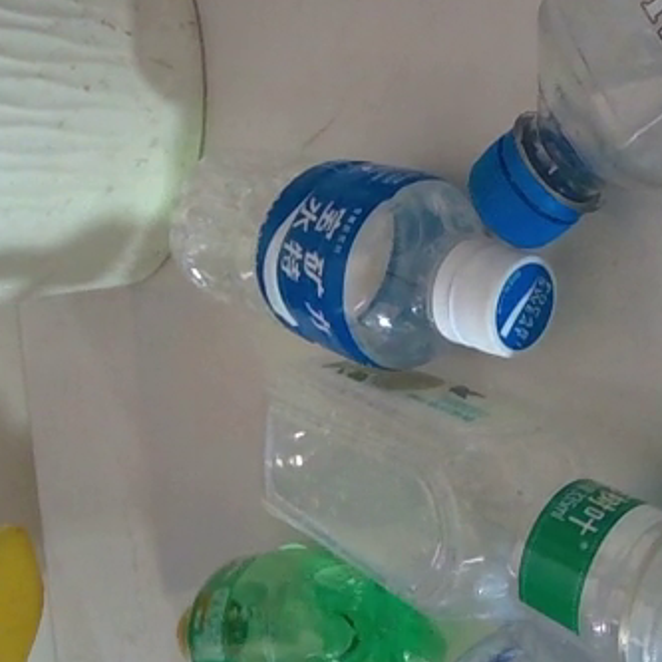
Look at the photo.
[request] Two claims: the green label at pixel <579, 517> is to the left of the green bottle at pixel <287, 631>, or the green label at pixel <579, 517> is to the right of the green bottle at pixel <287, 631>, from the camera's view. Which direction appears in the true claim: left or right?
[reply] Right
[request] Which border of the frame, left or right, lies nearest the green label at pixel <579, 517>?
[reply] Right
